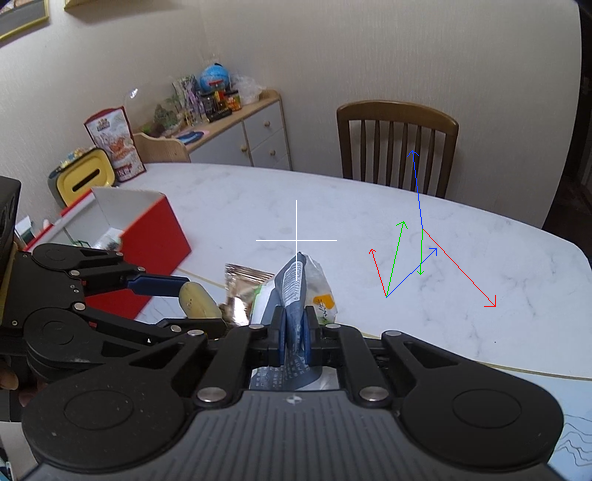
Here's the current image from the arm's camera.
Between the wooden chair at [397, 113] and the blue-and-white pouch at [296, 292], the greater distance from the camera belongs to the wooden chair.
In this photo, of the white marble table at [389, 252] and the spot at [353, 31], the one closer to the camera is the white marble table at [389, 252].
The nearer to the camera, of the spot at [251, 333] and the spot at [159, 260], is the spot at [251, 333].
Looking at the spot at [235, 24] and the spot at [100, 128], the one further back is the spot at [235, 24].
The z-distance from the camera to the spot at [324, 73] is 37 inches.
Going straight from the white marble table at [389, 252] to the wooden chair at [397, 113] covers 28 inches.
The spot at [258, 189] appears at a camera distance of 21 inches.
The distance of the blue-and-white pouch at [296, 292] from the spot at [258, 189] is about 17 inches.
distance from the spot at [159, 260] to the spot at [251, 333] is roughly 13 inches
